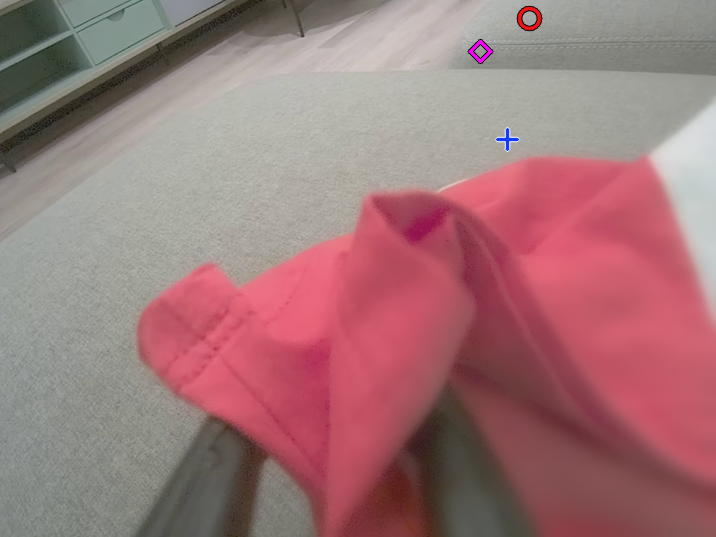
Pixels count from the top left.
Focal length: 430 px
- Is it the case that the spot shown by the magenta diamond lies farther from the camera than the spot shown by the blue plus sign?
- Yes
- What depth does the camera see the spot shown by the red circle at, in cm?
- I'd estimate 50.8 centimetres.
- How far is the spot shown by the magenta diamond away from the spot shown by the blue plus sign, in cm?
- It comes to 32.6 centimetres.
